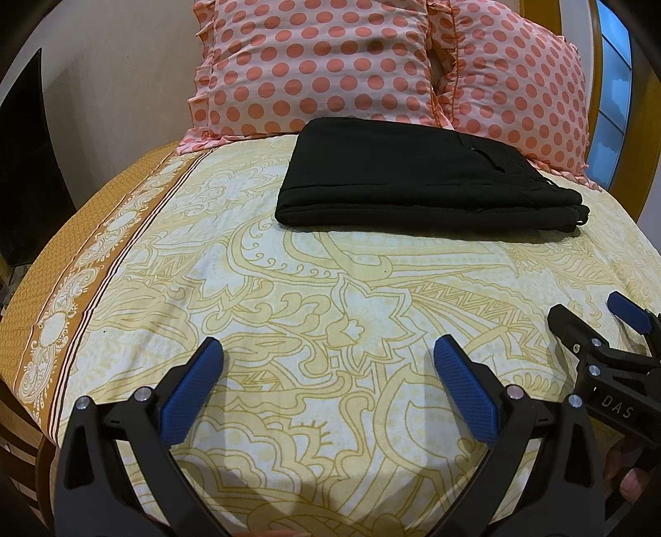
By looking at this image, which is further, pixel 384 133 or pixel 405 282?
pixel 384 133

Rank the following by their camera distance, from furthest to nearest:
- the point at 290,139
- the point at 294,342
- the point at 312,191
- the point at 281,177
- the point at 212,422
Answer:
the point at 290,139 > the point at 281,177 > the point at 312,191 > the point at 294,342 > the point at 212,422

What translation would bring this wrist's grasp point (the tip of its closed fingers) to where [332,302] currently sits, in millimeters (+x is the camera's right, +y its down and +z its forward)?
(2, -18, 5)

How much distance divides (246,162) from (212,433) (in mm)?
300

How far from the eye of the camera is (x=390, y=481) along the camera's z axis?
2.84 inches

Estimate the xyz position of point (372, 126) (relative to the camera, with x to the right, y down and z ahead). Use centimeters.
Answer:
(5.6, -19.3, 29.5)

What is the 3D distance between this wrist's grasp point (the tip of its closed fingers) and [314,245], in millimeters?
65

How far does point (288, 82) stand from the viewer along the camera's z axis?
0.33 meters

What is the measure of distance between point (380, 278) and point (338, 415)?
0.08 meters

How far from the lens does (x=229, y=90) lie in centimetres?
32.9

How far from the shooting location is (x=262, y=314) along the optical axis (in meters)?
0.13

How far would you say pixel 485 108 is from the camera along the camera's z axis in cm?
33.4

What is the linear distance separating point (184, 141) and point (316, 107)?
283mm

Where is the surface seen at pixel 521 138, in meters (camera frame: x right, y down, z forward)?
(0.370, -0.257, 0.334)

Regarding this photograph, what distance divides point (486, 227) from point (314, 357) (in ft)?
0.53

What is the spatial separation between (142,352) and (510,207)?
281mm

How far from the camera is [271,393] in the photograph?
0.10 meters

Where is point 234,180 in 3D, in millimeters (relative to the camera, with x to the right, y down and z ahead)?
(-105, -100, 254)

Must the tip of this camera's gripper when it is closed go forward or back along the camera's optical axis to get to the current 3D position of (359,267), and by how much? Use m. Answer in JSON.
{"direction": "forward", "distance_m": 0.025}

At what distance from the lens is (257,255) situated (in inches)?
6.41

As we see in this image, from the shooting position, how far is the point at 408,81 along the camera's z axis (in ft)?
1.08

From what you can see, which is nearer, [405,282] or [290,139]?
[405,282]

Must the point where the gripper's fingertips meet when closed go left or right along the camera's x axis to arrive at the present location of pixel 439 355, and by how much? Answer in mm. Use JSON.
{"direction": "right", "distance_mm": 50}

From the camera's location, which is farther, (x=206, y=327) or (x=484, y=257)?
(x=484, y=257)

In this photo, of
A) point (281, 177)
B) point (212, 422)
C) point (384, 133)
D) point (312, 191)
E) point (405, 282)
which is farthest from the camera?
point (384, 133)

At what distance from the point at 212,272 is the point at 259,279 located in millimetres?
35

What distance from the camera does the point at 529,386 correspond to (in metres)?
0.09
